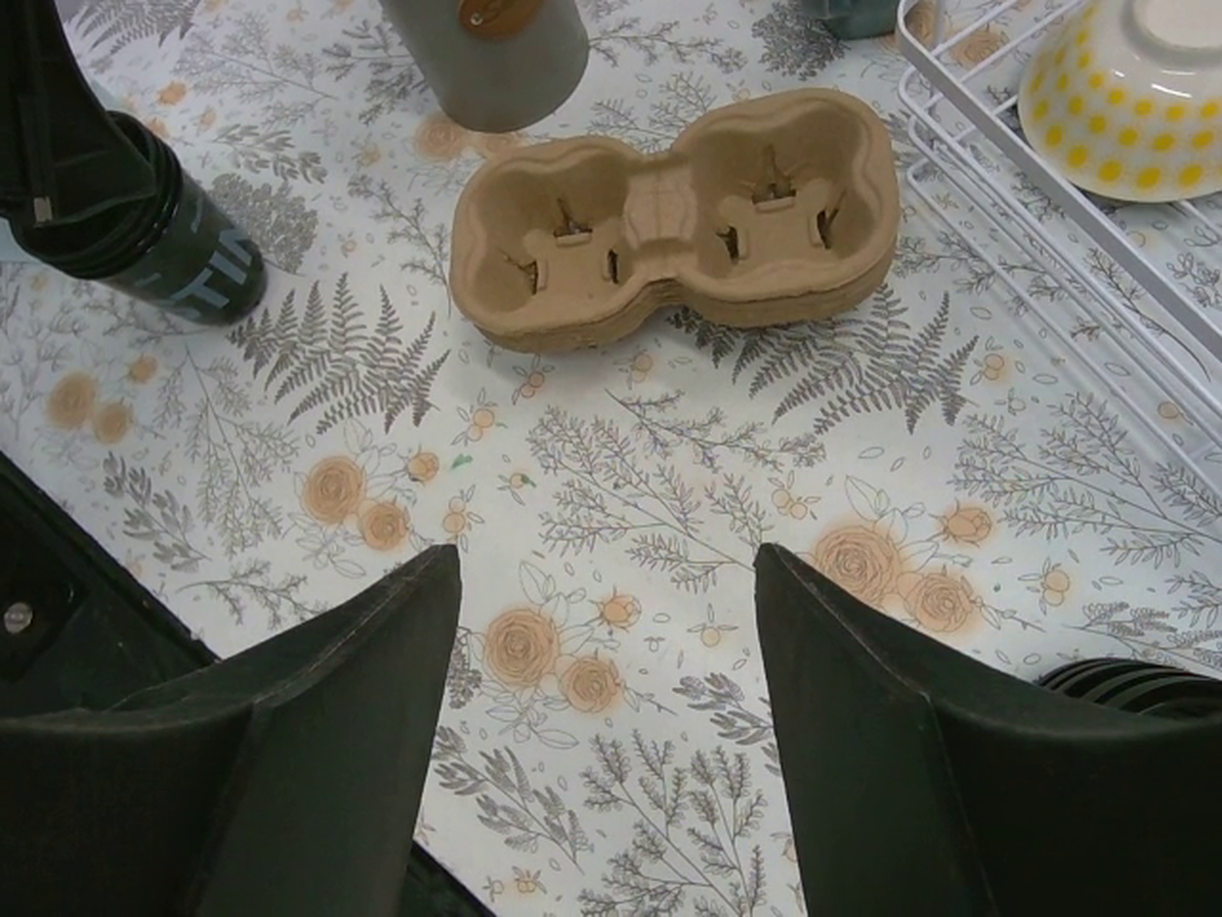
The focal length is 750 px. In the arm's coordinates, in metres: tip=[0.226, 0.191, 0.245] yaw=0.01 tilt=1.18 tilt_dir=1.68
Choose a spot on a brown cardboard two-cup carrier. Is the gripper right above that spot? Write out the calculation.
Brown cardboard two-cup carrier: at (760, 220)
Where the gripper would land: (718, 641)
Gap right in the picture ≈ 0.033 m
Gap up in the picture ≈ 0.210 m
Picture right, in the arm's axes = (cos(yaw), sin(yaw)) = (cos(0.01), sin(0.01)) = (1.000, 0.010)
Picture up, in the arm's axes = (-sin(yaw), cos(yaw)) = (-0.010, 1.000)
Move = gap right * picture right + gap up * picture up = 0.033 * (1.000, 0.010) + 0.210 * (-0.010, 1.000) = (0.031, 0.210) m
Goal = tip + move = (0.226, 0.191) + (0.031, 0.210) = (0.257, 0.401) m
Length of the move = sqrt(0.031^2 + 0.210^2) = 0.212 m
Lined up (within 0.02 m)? 0.212 >= 0.02, so no
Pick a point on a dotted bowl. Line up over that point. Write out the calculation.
Dotted bowl: at (1121, 86)
Where the gripper would land: (718, 641)
Gap right in the picture ≈ 0.194 m
Gap up in the picture ≈ 0.234 m
Picture right, in the arm's axes = (cos(yaw), sin(yaw)) = (cos(0.01), sin(0.01)) = (1.000, 0.010)
Picture up, in the arm's axes = (-sin(yaw), cos(yaw)) = (-0.010, 1.000)
Move = gap right * picture right + gap up * picture up = 0.194 * (1.000, 0.010) + 0.234 * (-0.010, 1.000) = (0.192, 0.236) m
Goal = tip + move = (0.226, 0.191) + (0.192, 0.236) = (0.418, 0.427) m
Length of the move = sqrt(0.192^2 + 0.236^2) = 0.304 m
Lined up to begin with (within 0.02 m)? 0.304 >= 0.02, so no
